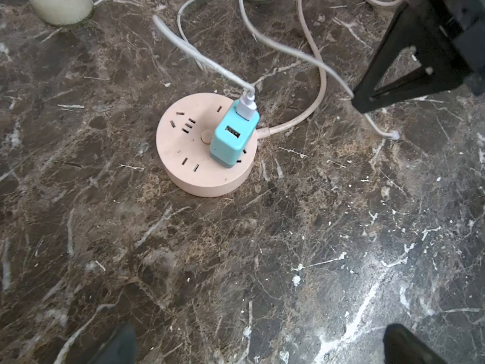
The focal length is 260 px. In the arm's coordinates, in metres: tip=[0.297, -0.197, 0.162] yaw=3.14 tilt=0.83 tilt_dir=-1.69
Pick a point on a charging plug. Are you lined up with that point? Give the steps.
Charging plug: pixel (234, 131)
Spot straight below the gripper: (237, 309)
Error right in the image ~ -0.009 m
Error up in the image ~ 0.131 m
Image right, in the arm's axes = (cos(yaw), sin(yaw)) = (cos(3.14), sin(3.14)) = (-1.000, 0.002)
Image up, in the arm's axes = (-sin(yaw), cos(yaw)) = (-0.002, -1.000)
Move = error right * image right + error up * image up = -0.009 * (-1.000, 0.002) + 0.131 * (-0.002, -1.000) = (0.009, -0.131) m
New position = tip + move = (0.297, -0.197) + (0.009, -0.131) = (0.306, -0.328) m
Length of the move = sqrt(0.009**2 + (-0.131)**2) = 0.131 m
Lined up (within 0.02 m)? 0.131 >= 0.02, so no
